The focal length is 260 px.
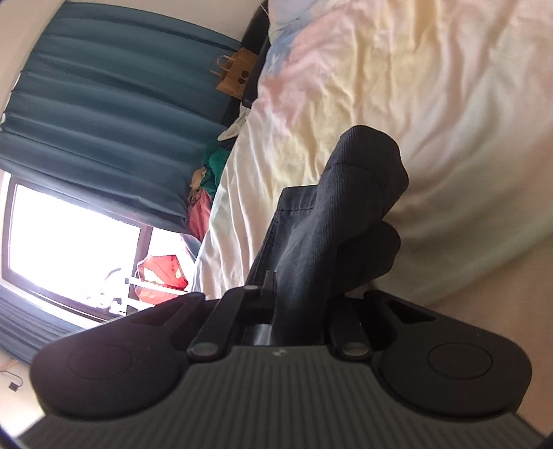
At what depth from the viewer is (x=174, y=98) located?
1478 millimetres

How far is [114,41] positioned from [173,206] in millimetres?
1322

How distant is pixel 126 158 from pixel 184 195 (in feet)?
1.533

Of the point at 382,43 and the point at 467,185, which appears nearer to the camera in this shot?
the point at 467,185

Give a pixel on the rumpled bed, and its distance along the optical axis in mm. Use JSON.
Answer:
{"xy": [431, 103], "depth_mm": 167}

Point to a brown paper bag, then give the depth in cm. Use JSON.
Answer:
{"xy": [236, 74], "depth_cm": 136.5}

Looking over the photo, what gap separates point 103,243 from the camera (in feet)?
5.178

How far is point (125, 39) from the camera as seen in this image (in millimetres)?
1258

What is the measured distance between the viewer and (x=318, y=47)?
0.392 m

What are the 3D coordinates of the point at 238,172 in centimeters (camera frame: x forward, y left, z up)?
(58.3, 10.0, 9.6)

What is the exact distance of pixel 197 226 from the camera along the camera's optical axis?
53.78 inches

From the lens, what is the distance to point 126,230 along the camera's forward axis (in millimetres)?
1639

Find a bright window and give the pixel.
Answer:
(69, 238)

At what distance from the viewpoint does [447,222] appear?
13.8 centimetres

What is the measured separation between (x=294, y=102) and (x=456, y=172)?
1.123 feet

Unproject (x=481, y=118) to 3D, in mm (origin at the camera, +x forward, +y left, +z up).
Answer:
(123, -130, 63)

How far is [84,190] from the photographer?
1242 mm

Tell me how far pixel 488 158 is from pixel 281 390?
16.1 centimetres

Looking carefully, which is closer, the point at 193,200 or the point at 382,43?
the point at 382,43

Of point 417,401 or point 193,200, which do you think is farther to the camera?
point 193,200
